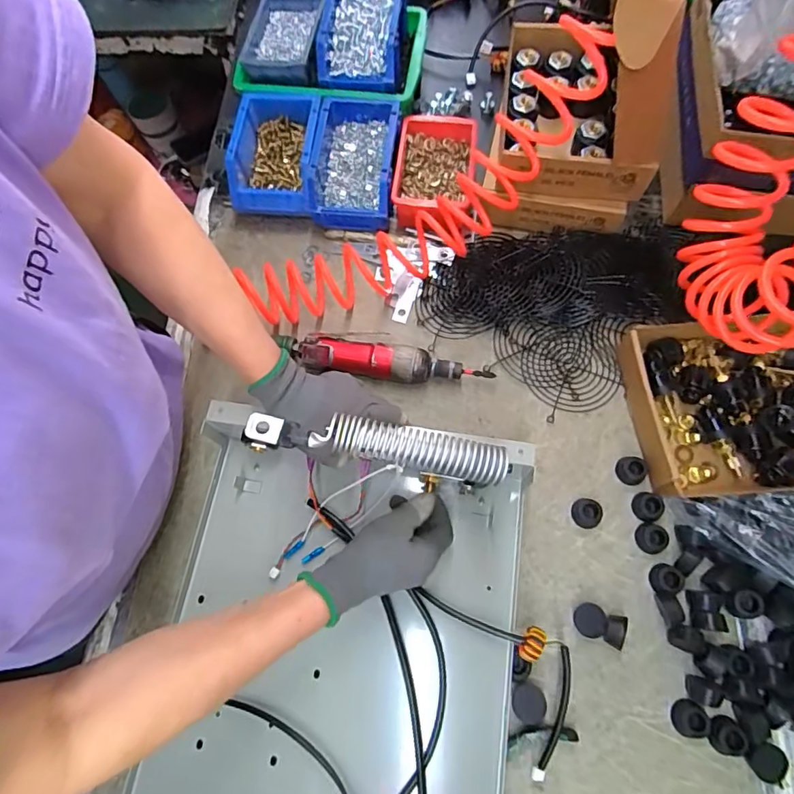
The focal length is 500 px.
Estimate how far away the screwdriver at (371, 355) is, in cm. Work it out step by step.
Edges: (280, 347), (496, 376)
Actual span across the view ≈ 25.2 cm
Span in the image = √((496 − 280)² + (376 − 347)²) = 218 px
Distance from the camera = focal length × actual span / span in the image = 500 × 25.2 / 218 = 57.8 cm
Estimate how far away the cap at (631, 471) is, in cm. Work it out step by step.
Edges: (614, 471), (647, 471)
Actual span across the view ≈ 3.5 cm
Span in the image = 647 − 614 = 33 px
Distance from the camera = focal length × actual span / span in the image = 500 × 3.5 / 33 = 53.0 cm
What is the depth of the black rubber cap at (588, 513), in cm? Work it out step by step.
Edges: (570, 513), (603, 513)
Actual span across the view ≈ 3.4 cm
Span in the image = 603 − 570 = 33 px
Distance from the camera = focal length × actual span / span in the image = 500 × 3.4 / 33 = 51.5 cm
